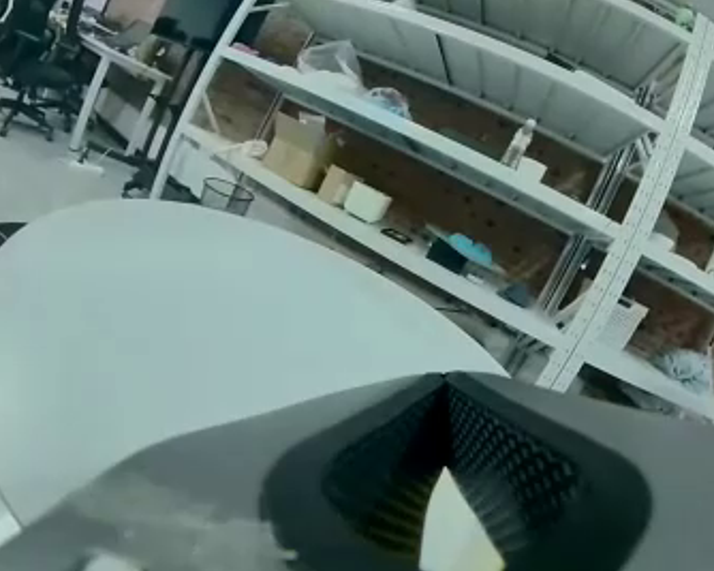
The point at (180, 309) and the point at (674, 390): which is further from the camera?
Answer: the point at (674, 390)
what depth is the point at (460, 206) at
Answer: 155.0 centimeters
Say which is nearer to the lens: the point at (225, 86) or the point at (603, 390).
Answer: the point at (603, 390)
